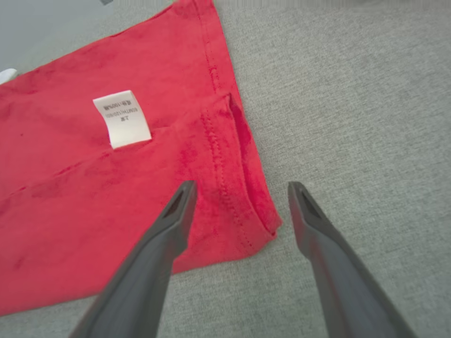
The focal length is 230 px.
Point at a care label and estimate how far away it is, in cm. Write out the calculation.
Pixel: (121, 119)
Endpoints: (112, 93), (133, 143)
Apparent span = √((133 − 112)² + (143 − 93)²) = 54 px
True span ≈ 3.3 cm
Depth = focal length × true span / apparent span = 230 × 3.3 / 54 = 14.1 cm
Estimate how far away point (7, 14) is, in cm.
52.1
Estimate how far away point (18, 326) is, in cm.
15.3
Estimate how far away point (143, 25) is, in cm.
22.2
